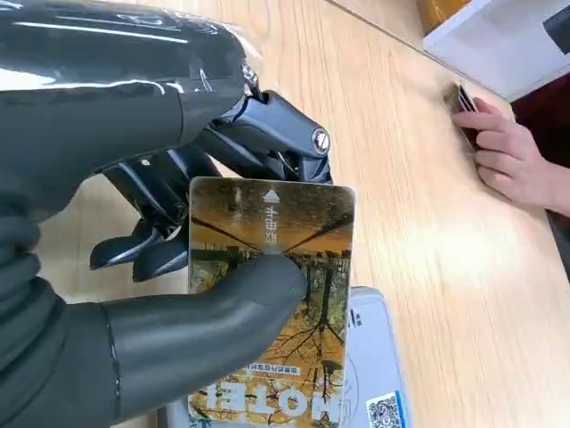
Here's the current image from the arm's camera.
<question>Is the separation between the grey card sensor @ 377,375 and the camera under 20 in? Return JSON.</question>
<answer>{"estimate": true}</answer>
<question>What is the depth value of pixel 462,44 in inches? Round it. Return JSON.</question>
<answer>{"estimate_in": 16}</answer>
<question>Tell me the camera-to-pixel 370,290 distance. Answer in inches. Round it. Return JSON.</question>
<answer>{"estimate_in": 8}</answer>
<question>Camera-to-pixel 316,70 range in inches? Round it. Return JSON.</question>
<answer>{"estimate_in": 12}</answer>
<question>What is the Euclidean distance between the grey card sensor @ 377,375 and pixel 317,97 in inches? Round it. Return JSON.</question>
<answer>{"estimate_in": 8}</answer>
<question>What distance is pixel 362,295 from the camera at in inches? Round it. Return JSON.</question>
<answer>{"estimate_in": 8}</answer>
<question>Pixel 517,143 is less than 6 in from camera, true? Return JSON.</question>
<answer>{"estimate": false}</answer>
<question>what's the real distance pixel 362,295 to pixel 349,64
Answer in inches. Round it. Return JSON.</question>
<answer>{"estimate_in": 8}</answer>
